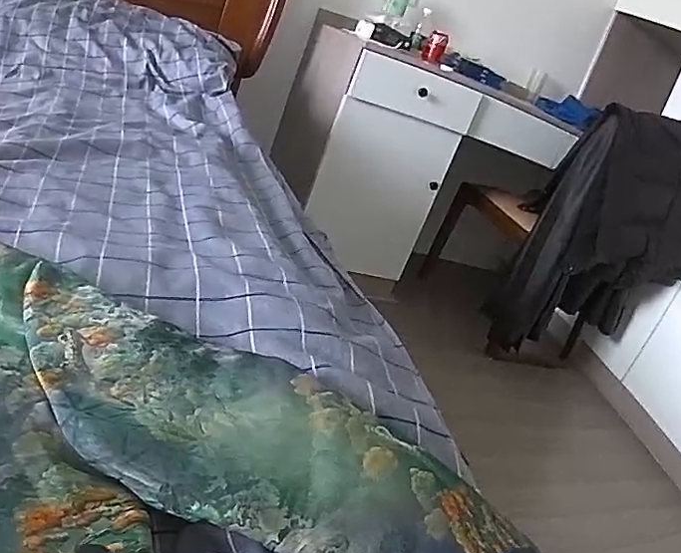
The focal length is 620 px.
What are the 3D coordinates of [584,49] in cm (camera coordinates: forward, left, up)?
(225.5, -99.8, 96.6)

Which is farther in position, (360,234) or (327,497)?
(360,234)

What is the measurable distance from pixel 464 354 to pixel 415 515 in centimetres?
154.5

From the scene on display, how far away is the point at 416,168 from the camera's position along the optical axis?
1.847 metres

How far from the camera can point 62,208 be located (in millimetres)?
685

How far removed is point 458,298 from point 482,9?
43.19 inches

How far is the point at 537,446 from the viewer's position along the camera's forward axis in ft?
5.149

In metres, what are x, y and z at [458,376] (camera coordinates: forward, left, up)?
(1.747, -0.346, -0.286)

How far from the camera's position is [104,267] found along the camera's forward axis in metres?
0.574

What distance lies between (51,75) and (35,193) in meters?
0.680

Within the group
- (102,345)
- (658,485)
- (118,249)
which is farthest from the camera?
(658,485)

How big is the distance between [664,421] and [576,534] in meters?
0.672

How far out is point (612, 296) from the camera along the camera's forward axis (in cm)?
190.3

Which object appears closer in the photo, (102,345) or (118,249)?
(102,345)

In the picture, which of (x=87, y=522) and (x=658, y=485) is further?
(x=658, y=485)

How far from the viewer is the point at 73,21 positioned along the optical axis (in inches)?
52.33

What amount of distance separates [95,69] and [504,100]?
1.196 meters

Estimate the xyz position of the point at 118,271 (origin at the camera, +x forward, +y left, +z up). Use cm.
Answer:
(58.0, 22.0, 0.9)

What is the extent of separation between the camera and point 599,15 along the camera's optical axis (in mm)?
2195

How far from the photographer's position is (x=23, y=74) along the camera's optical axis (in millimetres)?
1185

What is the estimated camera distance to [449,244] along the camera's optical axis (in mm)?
2359

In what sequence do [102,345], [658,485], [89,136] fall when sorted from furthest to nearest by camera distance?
[658,485]
[89,136]
[102,345]

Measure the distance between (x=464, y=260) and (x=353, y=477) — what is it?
6.923 ft
